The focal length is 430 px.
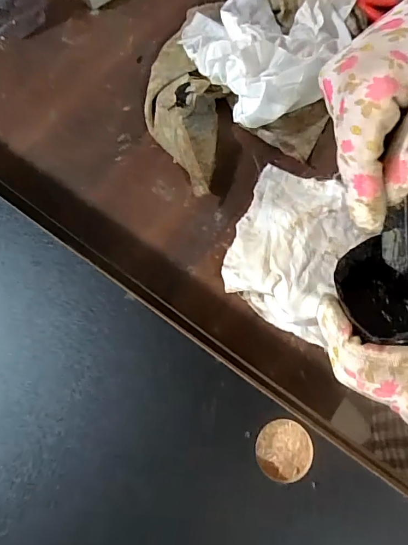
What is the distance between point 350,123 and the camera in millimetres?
197

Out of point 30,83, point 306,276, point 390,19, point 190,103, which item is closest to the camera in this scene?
point 390,19

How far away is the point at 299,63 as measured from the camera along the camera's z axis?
1.281 ft

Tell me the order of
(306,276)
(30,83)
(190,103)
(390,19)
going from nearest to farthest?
(390,19), (306,276), (190,103), (30,83)

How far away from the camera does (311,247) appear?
1.173ft

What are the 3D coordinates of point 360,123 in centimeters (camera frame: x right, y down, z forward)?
(7.4, -7.0, 19.3)

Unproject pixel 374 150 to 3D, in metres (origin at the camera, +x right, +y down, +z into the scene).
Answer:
(0.082, -0.059, 0.197)

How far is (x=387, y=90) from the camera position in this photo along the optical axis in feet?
0.612

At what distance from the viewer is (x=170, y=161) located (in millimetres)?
428

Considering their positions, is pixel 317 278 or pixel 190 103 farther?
pixel 190 103

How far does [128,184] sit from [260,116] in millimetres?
147

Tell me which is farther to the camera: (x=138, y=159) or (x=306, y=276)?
(x=138, y=159)

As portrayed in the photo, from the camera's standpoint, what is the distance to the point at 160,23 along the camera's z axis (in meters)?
0.479

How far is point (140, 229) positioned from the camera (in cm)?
41.2

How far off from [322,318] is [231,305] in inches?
6.14

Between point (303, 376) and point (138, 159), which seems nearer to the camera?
point (303, 376)

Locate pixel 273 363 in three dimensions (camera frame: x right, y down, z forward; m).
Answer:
(0.061, 0.077, 0.372)

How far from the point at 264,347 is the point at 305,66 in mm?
265

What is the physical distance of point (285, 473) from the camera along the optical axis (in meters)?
0.280

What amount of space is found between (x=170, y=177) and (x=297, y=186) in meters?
0.125

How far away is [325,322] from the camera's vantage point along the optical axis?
23.7cm

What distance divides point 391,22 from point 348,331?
155 mm
